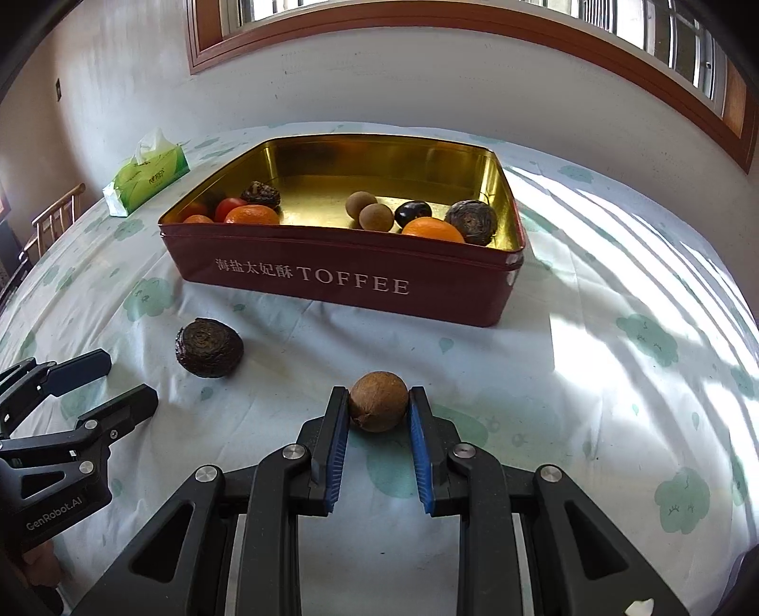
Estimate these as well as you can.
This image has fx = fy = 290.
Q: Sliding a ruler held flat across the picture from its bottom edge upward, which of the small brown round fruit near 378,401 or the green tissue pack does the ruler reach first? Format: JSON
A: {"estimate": "the small brown round fruit"}
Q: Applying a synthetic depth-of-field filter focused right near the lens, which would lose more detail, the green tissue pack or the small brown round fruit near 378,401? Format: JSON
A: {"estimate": "the green tissue pack"}
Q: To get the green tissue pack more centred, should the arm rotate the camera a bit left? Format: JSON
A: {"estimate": "yes"}
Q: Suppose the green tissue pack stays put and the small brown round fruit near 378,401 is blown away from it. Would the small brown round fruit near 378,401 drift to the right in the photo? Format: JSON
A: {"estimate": "yes"}
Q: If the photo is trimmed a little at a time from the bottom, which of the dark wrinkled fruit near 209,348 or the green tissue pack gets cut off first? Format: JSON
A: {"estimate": "the dark wrinkled fruit"}
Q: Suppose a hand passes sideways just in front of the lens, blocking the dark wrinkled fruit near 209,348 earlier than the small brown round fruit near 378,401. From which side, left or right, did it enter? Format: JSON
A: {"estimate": "left"}
